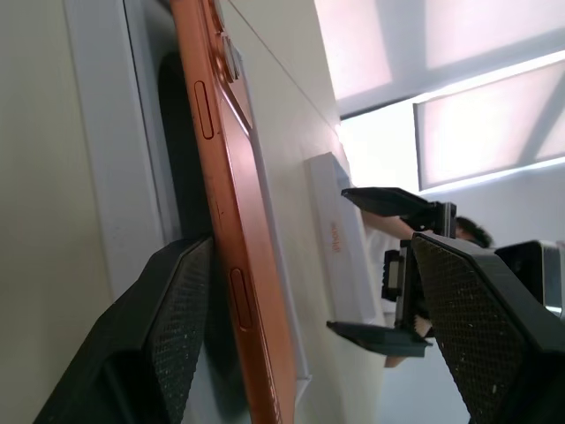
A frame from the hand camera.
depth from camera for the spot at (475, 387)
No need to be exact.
7 centimetres, roughly.
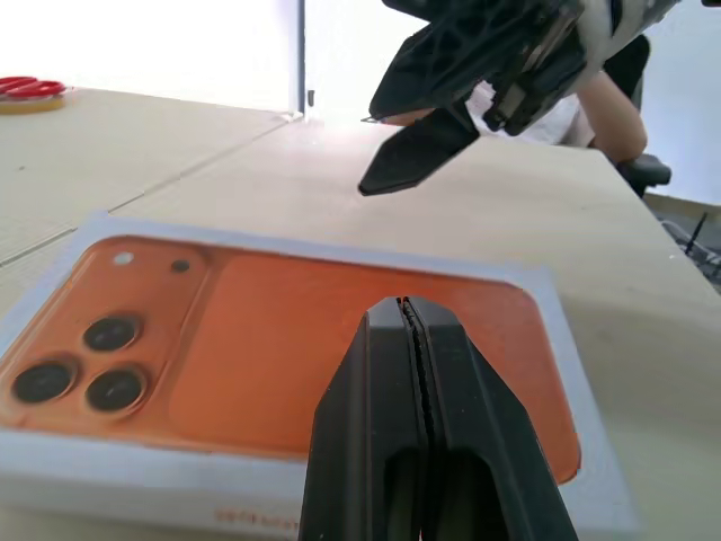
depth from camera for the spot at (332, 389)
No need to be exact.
7 centimetres, roughly.
